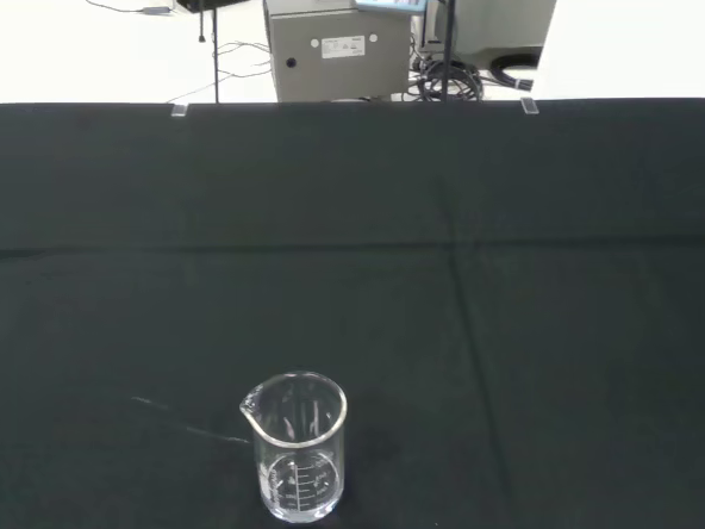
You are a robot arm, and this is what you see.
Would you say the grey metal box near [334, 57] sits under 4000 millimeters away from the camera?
Yes.
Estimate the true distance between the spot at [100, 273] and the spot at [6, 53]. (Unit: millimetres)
2263
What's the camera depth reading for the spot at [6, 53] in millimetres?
2654
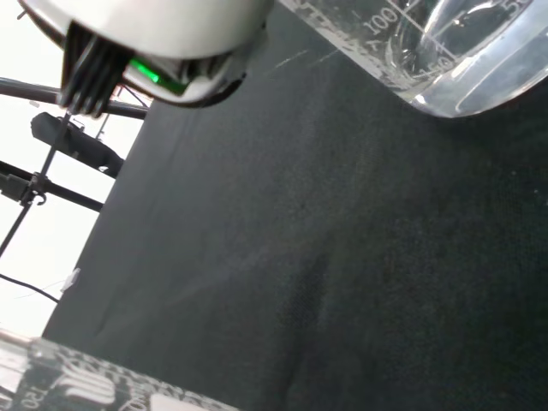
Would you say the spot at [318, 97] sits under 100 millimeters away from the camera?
No.
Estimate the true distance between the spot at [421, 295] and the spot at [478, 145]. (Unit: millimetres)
40
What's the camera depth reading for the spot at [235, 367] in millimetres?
179
